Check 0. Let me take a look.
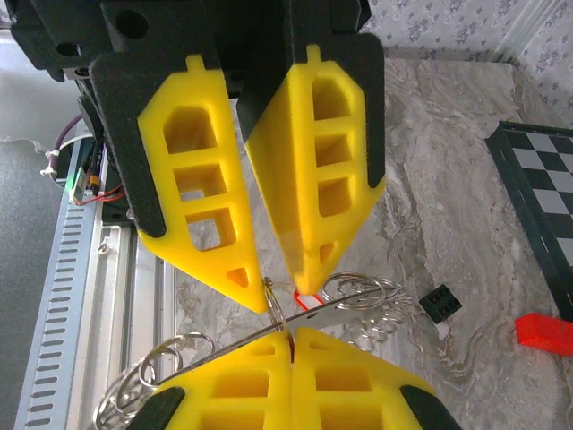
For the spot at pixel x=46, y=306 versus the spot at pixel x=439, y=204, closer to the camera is the spot at pixel x=46, y=306.
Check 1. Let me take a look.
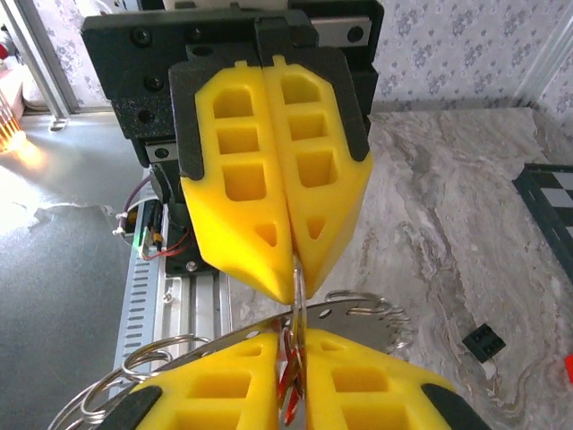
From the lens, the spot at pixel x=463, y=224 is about 54.9 cm away.
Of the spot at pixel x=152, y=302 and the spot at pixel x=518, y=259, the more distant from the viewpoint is the spot at pixel x=518, y=259.
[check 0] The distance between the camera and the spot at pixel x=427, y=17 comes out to 70.0 cm.
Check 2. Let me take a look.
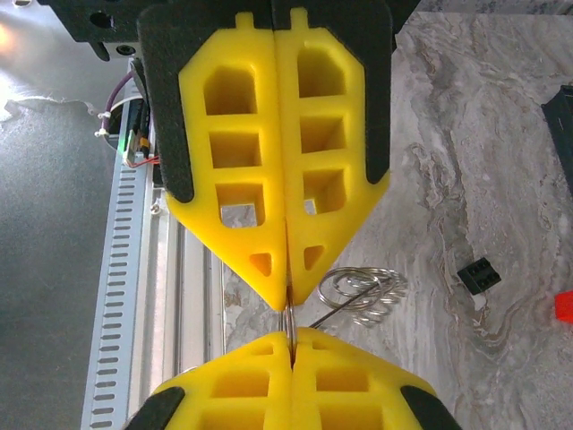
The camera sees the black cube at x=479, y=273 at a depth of 39.8 cm.
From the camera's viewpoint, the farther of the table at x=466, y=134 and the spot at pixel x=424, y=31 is the spot at pixel x=424, y=31.
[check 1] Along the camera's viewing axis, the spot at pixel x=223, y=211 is 8.4 cm out.
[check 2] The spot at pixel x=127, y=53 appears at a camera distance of 11.2 cm.
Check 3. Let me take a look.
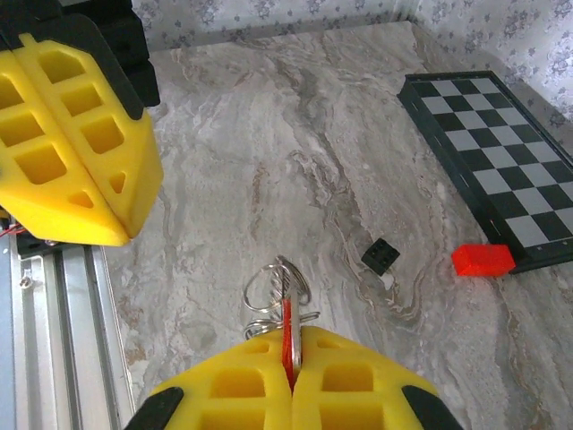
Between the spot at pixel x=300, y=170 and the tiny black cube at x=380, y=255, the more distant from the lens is the spot at pixel x=300, y=170.
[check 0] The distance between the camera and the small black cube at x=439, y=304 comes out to 39.4 cm.
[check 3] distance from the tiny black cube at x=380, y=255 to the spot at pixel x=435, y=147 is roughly 23.4 cm
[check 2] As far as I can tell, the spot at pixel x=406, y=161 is 48.1 cm from the camera.
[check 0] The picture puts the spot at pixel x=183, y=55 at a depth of 7.4 cm.
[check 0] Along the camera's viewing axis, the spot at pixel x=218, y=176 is 8.4 cm out.
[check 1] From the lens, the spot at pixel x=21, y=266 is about 45.5 cm away.
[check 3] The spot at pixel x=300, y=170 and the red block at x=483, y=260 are 25.7 cm apart.
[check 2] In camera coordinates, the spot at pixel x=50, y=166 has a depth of 42.6 cm.
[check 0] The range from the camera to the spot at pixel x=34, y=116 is 47.7 cm.
